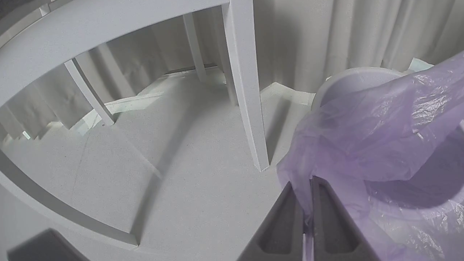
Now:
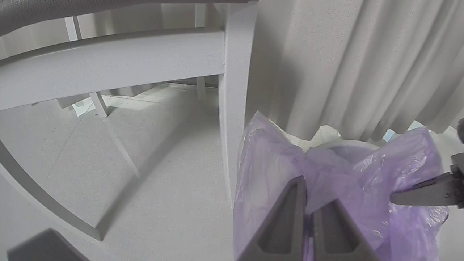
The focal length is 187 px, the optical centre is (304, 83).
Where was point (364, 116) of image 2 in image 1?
[366, 58]
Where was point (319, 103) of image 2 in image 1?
[321, 50]
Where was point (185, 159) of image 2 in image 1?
[201, 139]
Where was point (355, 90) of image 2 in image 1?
[352, 33]
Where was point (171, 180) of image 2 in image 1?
[193, 163]
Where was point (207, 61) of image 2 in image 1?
out of view
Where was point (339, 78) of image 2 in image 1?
[334, 24]
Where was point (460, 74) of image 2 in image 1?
[450, 4]
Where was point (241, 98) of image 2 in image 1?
[249, 31]
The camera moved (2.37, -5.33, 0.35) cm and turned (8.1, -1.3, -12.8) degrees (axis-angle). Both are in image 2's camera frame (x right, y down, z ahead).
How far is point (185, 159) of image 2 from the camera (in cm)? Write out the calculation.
In image 1: (201, 139)
Lens distortion: too large to triangulate
Depth ≈ 41.0 cm
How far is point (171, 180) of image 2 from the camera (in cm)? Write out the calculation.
In image 1: (193, 163)
Lens distortion: too large to triangulate
Depth ≈ 35.4 cm
